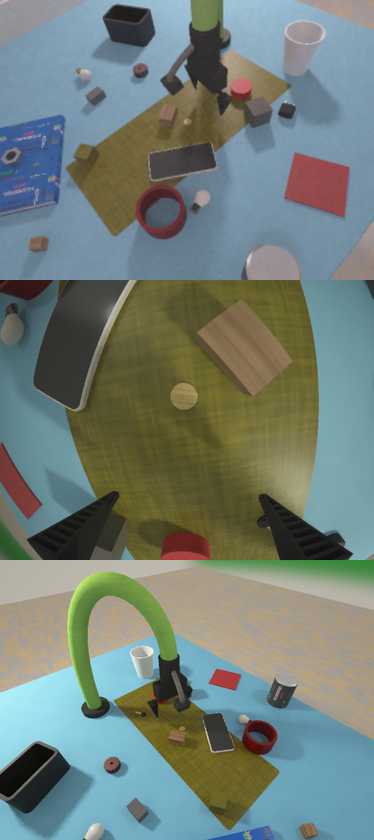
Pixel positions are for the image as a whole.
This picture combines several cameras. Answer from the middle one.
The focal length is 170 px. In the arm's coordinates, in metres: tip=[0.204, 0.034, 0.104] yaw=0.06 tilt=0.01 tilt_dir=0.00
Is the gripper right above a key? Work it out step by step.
Key: pixel (263, 522)
Going straight down, the gripper lands at: (188, 476)
Error right in the image ≈ 0.073 m
Error up in the image ≈ -0.060 m
Image right, in the arm's axes = (cos(yaw), sin(yaw)) = (cos(0.06), sin(0.06)) = (0.998, 0.060)
Image up, in the arm's axes = (-sin(yaw), cos(yaw)) = (-0.060, 0.998)
Move = error right × image right + error up × image up = 0.073 × (0.998, 0.060) + (-0.060) × (-0.060, 0.998) = (0.076, -0.055) m
Target = tip + move = (0.204, 0.034) + (0.076, -0.055) = (0.280, -0.021) m
Distance to move = √(0.076² + (-0.055)²) = 0.094 m
Lined up (within 0.02 m)? 0.094 ≥ 0.02, so no
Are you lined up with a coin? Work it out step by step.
Coin: pixel (183, 396)
Going straight down, the gripper lands at: (188, 476)
Error right in the image ≈ -0.002 m
Error up in the image ≈ 0.064 m
Image right, in the arm's axes = (cos(yaw), sin(yaw)) = (cos(0.06), sin(0.06)) = (0.998, 0.060)
Image up, in the arm's axes = (-sin(yaw), cos(yaw)) = (-0.060, 0.998)
Move = error right × image right + error up × image up = -0.002 × (0.998, 0.060) + 0.064 × (-0.060, 0.998) = (-0.006, 0.064) m
Target = tip + move = (0.204, 0.034) + (-0.006, 0.064) = (0.198, 0.098) m
Distance to move = √((-0.006)² + 0.064²) = 0.064 m
Lined up (within 0.02 m)? 0.064 ≥ 0.02, so no
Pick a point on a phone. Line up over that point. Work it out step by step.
Phone: pixel (80, 331)
Going straight down, the gripper lands at: (188, 476)
Error right in the image ≈ -0.081 m
Error up in the image ≈ 0.120 m
Image right, in the arm's axes = (cos(yaw), sin(yaw)) = (cos(0.06), sin(0.06)) = (0.998, 0.060)
Image up, in the arm's axes = (-sin(yaw), cos(yaw)) = (-0.060, 0.998)
Move = error right × image right + error up × image up = -0.081 × (0.998, 0.060) + 0.120 × (-0.060, 0.998) = (-0.088, 0.115) m
Target = tip + move = (0.204, 0.034) + (-0.088, 0.115) = (0.116, 0.149) m
Distance to move = √((-0.088)² + 0.115²) = 0.145 m
Lined up already (within 0.02 m)? 0.145 ≥ 0.02, so no
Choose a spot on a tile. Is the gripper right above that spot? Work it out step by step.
Tile: pixel (20, 484)
Going straight down, the gripper lands at: (188, 476)
Error right in the image ≈ -0.256 m
Error up in the image ≈ -0.044 m
Image right, in the arm's axes = (cos(yaw), sin(yaw)) = (cos(0.06), sin(0.06)) = (0.998, 0.060)
Image up, in the arm's axes = (-sin(yaw), cos(yaw)) = (-0.060, 0.998)
Move = error right × image right + error up × image up = -0.256 × (0.998, 0.060) + (-0.044) × (-0.060, 0.998) = (-0.253, -0.059) m
Target = tip + move = (0.204, 0.034) + (-0.253, -0.059) = (-0.049, -0.025) m
Distance to move = √((-0.253)² + (-0.059)²) = 0.260 m
Lined up (within 0.02 m)? 0.260 ≥ 0.02, so no
